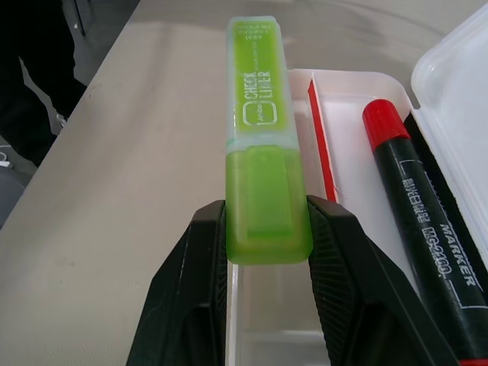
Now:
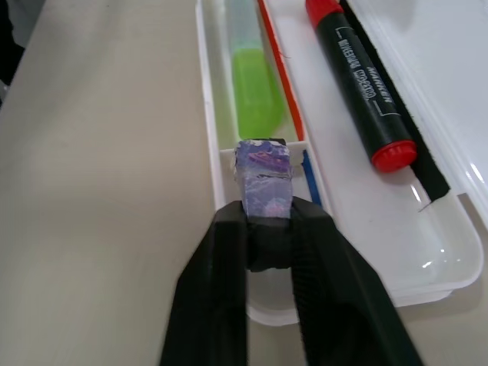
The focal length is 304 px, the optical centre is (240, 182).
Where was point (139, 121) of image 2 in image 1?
[146, 179]
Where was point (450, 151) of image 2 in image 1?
out of view
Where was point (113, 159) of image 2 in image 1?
[108, 218]
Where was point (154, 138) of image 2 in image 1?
[157, 200]
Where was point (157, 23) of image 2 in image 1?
[188, 76]
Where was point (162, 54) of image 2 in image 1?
[186, 108]
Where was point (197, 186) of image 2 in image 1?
hidden
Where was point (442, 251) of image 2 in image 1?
out of view
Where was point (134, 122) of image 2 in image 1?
[141, 179]
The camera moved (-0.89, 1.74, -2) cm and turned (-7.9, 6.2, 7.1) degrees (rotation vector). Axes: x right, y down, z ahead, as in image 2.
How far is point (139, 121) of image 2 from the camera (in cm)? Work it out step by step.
In image 1: (146, 179)
Lens distortion: small
Corrected for the turn = (146, 179) rotated by (7.9, -6.2, -7.1) degrees = (105, 150)
Shift in x = 105 - 139 = -34 px
Pixels from centre = 105 - 240 = -135 px
Depth = (focal length * move right - pixels from centre * move ahead) / shift = (304 * (-0.89) - (-135) * (-2)) / (-34) = (-270.56 - 270) / (-34) = -540.56 / (-34) = 15.9 cm
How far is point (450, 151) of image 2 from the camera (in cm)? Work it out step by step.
In image 1: out of view, so can't triangulate
Depth by eye ≈ 13.0 cm
